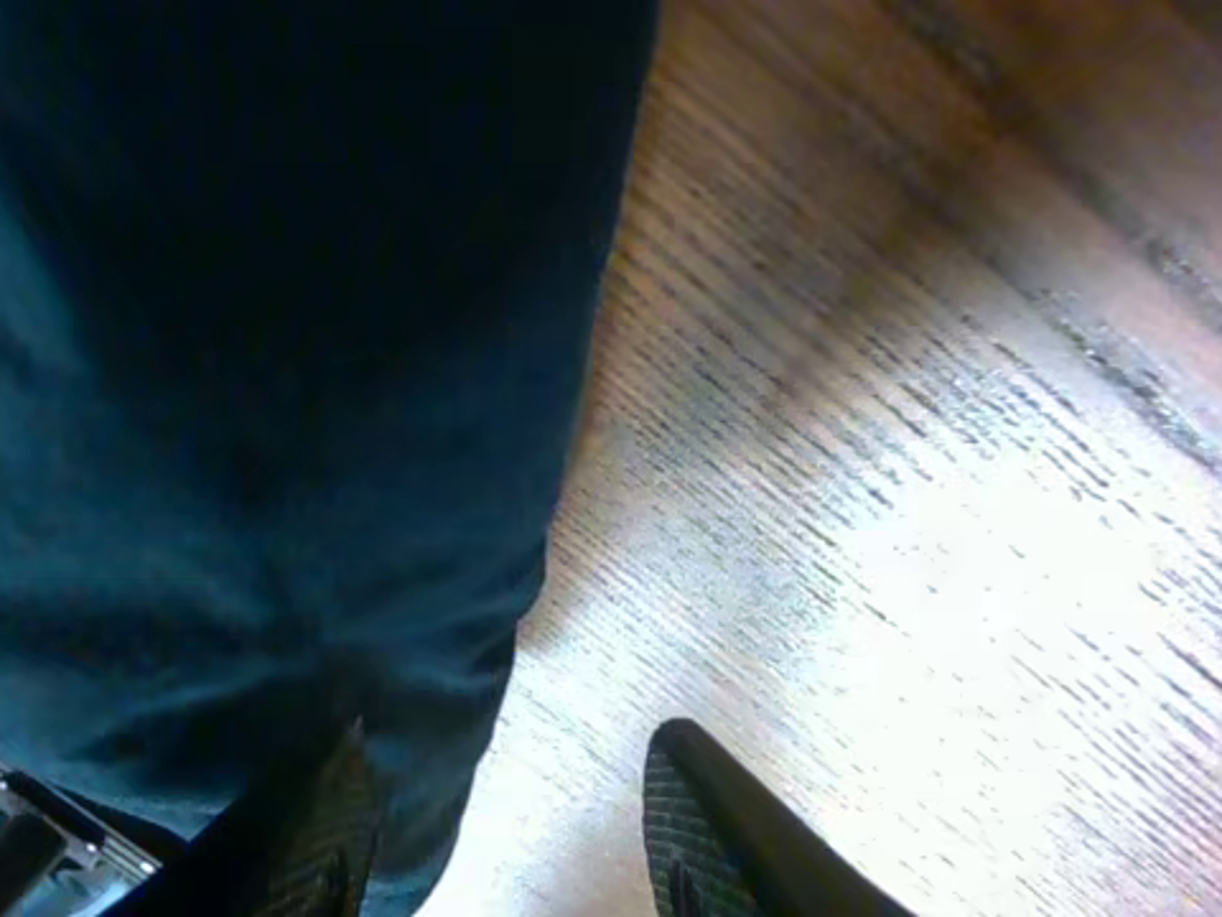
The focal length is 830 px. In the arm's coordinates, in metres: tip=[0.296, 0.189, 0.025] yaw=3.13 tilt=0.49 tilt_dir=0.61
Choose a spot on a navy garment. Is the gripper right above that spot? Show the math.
Navy garment: at (151, 255)
Going straight down, the gripper lands at: (603, 550)
Error right in the image ~ -0.048 m
Error up in the image ~ 0.046 m
Image right, in the arm's axes = (cos(yaw), sin(yaw)) = (cos(3.13), sin(3.13)) = (-1.000, 0.012)
Image up, in the arm's axes = (-sin(yaw), cos(yaw)) = (-0.012, -1.000)
Move = error right * image right + error up * image up = -0.048 * (-1.000, 0.012) + 0.046 * (-0.012, -1.000) = (0.047, -0.047) m
Target = tip + move = (0.296, 0.189) + (0.047, -0.047) = (0.343, 0.142) m
Length of the move = sqrt(0.047**2 + (-0.047)**2) = 0.066 m
Lined up (within 0.02 m)? 0.066 >= 0.02, so no
